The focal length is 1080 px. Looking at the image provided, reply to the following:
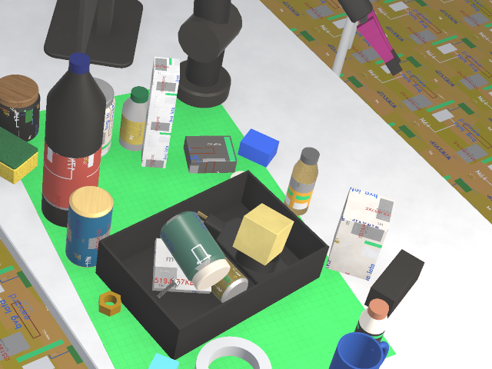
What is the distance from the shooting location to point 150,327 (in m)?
1.610

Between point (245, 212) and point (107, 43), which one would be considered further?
point (107, 43)

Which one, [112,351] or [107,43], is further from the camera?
[107,43]

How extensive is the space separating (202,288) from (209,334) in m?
0.069

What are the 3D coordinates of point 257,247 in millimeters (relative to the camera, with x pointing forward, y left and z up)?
(1672, -18, -97)

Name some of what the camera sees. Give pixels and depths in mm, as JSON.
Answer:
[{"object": "nut", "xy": [109, 298], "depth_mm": 1645}, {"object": "box", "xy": [360, 234], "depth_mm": 1704}]

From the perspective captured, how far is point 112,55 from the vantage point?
6.749 feet

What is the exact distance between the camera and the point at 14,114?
71.01 inches

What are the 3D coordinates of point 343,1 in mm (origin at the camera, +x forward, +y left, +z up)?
(1759, -158, 296)

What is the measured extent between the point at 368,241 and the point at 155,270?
0.339m

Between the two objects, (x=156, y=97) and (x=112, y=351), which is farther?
(x=156, y=97)

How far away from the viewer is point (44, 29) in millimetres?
2095

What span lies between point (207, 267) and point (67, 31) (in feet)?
2.323

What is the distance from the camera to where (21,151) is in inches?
70.47

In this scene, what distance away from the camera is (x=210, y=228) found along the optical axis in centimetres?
169.4

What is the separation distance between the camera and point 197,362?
1568mm

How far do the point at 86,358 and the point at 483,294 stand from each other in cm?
66.3

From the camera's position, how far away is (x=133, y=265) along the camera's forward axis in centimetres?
170.6
